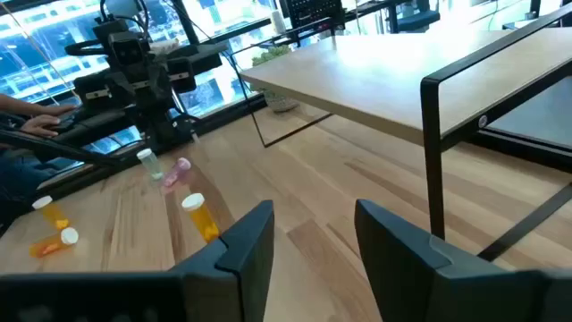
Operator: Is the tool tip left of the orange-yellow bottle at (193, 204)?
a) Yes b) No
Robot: b) No
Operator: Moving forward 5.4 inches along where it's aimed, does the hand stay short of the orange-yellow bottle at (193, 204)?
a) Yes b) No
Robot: a) Yes
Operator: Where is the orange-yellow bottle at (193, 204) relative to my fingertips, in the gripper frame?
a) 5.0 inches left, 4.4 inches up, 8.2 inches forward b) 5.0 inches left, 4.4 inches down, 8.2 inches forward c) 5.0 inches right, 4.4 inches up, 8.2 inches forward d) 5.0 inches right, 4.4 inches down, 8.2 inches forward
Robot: b) 5.0 inches left, 4.4 inches down, 8.2 inches forward
